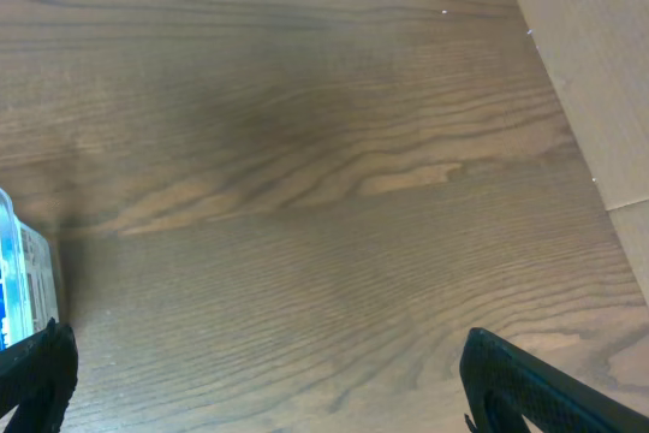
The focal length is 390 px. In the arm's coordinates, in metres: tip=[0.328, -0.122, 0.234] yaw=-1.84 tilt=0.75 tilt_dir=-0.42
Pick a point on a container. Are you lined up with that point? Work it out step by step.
Container: pixel (1, 199)
Going straight down, the gripper lands at: (225, 344)
Gap right in the picture ≈ -0.148 m
Gap up in the picture ≈ 0.085 m
Picture right, in the arm's axes = (cos(yaw), sin(yaw)) = (cos(-1.84), sin(-1.84)) = (-0.266, -0.964)
Picture up, in the arm's axes = (-sin(yaw), cos(yaw)) = (0.964, -0.266)
Move = gap right * picture right + gap up * picture up = -0.148 * (-0.266, -0.964) + 0.085 * (0.964, -0.266) = (0.121, 0.120) m
Target = tip + move = (0.328, -0.122) + (0.121, 0.120) = (0.449, -0.002) m
Length of the move = sqrt(0.121^2 + 0.120^2) = 0.170 m
Lined up (within 0.02 m)? 0.170 >= 0.02, so no
